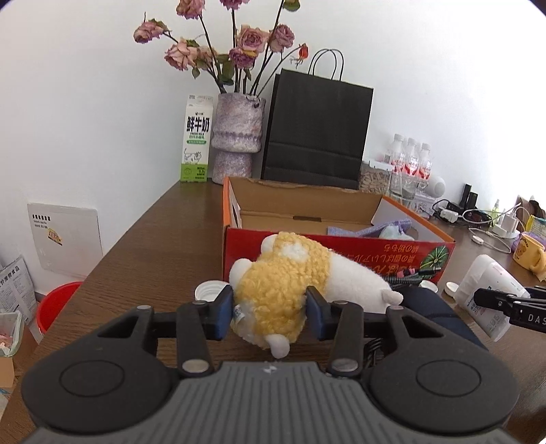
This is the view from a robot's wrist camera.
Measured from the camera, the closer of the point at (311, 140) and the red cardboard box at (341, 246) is the red cardboard box at (341, 246).
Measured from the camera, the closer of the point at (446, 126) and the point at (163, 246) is the point at (163, 246).
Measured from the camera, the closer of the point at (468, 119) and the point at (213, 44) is the point at (213, 44).
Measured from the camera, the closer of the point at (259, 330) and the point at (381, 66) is the point at (259, 330).
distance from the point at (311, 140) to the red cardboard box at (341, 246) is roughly 17.3 in
